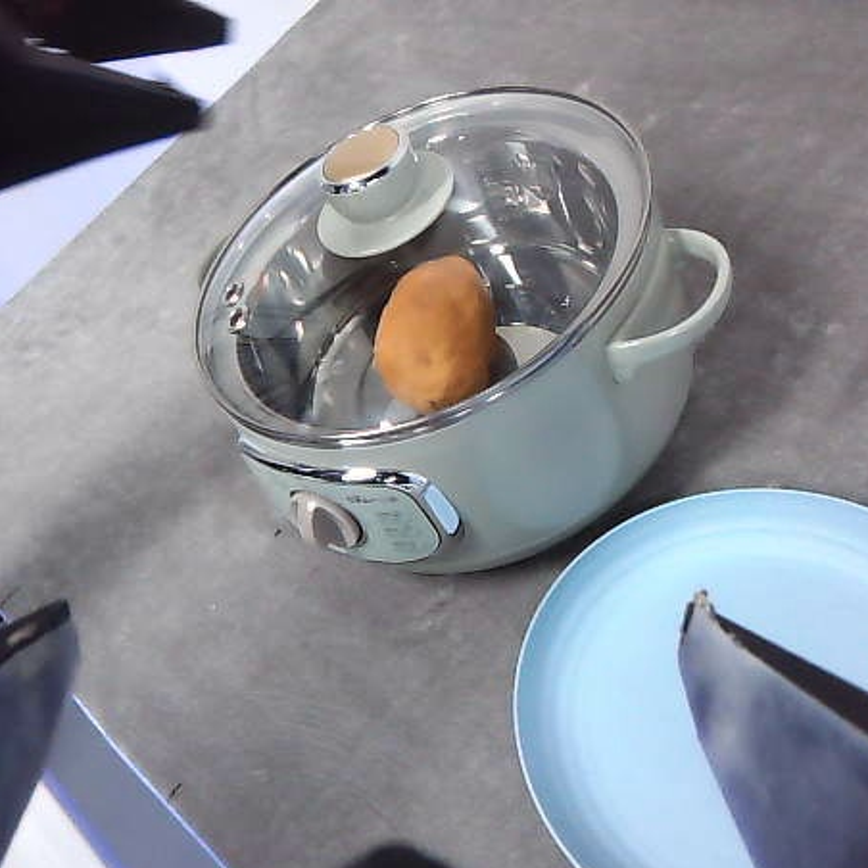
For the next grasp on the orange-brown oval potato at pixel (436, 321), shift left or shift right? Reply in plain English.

With respect to the fingers, the orange-brown oval potato at pixel (436, 321) is located on the right.

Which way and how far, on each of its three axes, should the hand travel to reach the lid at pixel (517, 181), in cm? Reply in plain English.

The arm brings its fingertips to the lid at pixel (517, 181) by translating the gripper 7.5 centimetres right, 4.2 centimetres up and 38.2 centimetres forward.

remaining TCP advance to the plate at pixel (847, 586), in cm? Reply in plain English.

Moving straight along its axis, the tool tip reaches the level of the plate at pixel (847, 586) after 22.0 centimetres.

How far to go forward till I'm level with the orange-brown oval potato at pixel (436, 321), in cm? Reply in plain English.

Depth-wise, along the approach, the orange-brown oval potato at pixel (436, 321) lies in front of the fingers by 32.1 centimetres.

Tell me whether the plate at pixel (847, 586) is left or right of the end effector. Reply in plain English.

Measured against the claw, the plate at pixel (847, 586) lies right.

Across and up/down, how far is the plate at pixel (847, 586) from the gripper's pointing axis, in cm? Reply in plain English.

The in-plane displacement from the gripper axis to the plate at pixel (847, 586) amounts to 20.5 centimetres right and 11.9 centimetres down.

